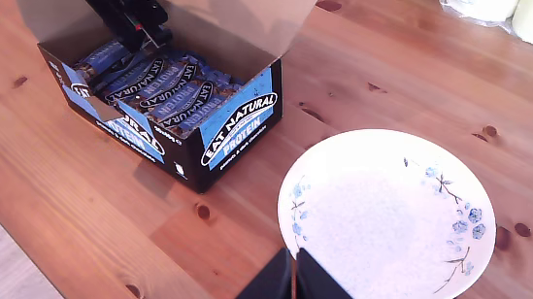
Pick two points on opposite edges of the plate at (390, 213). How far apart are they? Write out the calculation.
True span ≈ 19.1 cm
Opposite edges: (302, 155), (476, 279)
Span in pixels = √((476 - 302)² + (279 - 155)²) = 214 px
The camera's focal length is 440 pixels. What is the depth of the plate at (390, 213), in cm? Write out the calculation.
Depth = focal length × true span / span in pixels = 440 × 19.1 / 214 = 39.3 cm
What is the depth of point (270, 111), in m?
0.486
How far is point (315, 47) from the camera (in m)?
0.611
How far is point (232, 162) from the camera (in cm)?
47.3
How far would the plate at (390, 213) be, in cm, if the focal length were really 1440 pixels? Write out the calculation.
Depth = focal length × true span / span in pixels = 1440 × 19.1 / 214 = 128.5 cm
